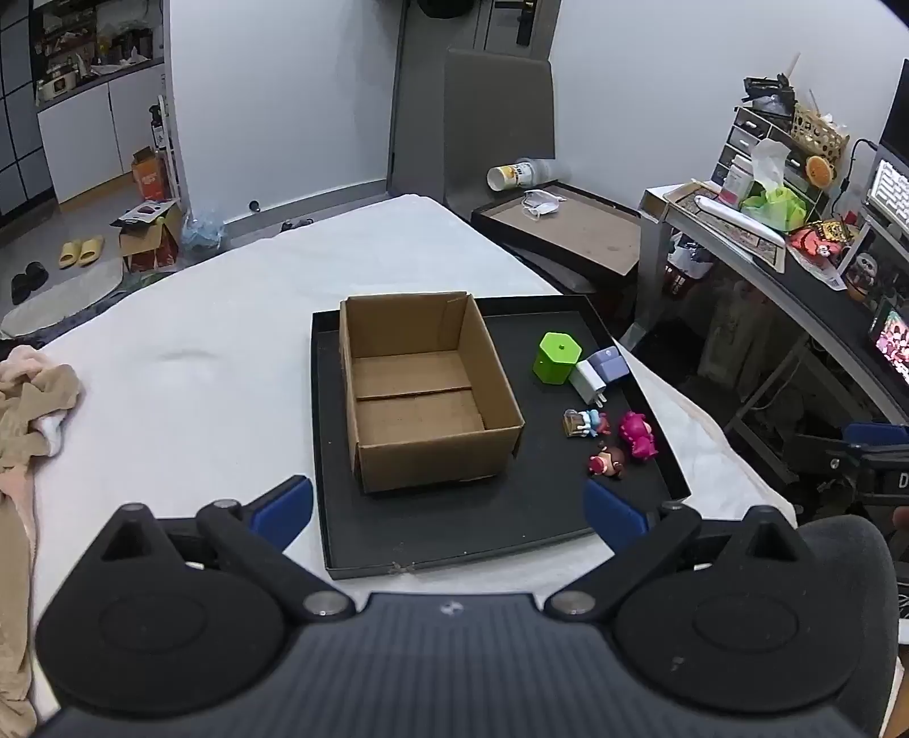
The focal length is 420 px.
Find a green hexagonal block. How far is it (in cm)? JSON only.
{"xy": [555, 356], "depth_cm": 51.7}
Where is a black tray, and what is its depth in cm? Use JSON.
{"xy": [512, 517], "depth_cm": 42.1}
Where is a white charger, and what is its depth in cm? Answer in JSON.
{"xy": [588, 384], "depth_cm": 51.8}
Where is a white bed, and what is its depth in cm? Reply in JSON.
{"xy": [199, 352], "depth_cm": 52.1}
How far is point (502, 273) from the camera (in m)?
0.704
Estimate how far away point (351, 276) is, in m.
0.658
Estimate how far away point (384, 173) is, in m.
1.783
